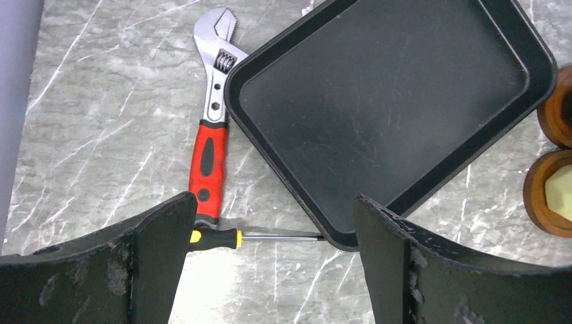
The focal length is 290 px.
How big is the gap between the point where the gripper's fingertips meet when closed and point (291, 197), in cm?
18.4

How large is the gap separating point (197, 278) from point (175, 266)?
0.733 feet

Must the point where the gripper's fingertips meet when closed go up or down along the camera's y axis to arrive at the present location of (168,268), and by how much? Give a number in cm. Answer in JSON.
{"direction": "down", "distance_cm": 2.4}

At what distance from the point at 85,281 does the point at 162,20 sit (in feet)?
1.05

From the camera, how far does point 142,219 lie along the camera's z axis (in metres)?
0.10

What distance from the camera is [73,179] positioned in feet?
1.01

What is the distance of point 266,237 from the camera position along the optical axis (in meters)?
0.33

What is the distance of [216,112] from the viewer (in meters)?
0.31

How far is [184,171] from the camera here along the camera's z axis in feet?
1.04

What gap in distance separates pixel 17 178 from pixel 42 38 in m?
0.15

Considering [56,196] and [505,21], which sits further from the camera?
[505,21]

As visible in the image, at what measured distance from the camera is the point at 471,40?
13.93 inches

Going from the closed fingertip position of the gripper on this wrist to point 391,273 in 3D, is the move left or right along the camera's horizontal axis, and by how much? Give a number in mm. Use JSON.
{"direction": "right", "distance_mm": 41}

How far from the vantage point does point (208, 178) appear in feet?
1.00

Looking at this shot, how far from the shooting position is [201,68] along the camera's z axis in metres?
0.32

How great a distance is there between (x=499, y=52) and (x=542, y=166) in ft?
0.49

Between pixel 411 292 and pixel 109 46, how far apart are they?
0.36m

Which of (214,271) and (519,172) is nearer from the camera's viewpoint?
(214,271)

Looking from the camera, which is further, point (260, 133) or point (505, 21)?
point (505, 21)

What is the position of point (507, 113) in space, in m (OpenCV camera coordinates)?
(0.269, -0.061, 0.349)

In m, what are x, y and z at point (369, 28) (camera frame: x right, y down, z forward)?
(0.099, -0.158, 0.340)

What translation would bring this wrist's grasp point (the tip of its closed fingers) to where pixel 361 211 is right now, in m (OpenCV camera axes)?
(0.041, 0.004, -0.016)

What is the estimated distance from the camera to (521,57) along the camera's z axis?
35.7 centimetres

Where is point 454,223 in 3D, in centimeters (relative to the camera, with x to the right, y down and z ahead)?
(20.6, 7.2, 35.3)

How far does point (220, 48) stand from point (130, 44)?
99mm
